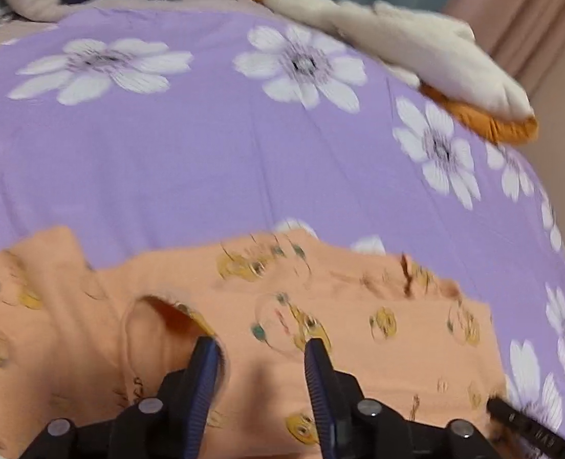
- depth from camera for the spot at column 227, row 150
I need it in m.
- It's about 0.298 m away.
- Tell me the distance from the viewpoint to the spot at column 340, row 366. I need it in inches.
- That's 7.2 in.
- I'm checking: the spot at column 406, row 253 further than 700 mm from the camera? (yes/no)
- no
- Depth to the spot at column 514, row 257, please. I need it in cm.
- Close to 44.8 cm.
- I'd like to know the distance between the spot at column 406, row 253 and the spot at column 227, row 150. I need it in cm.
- approx 20.3 cm
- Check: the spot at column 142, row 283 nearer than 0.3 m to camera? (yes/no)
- yes
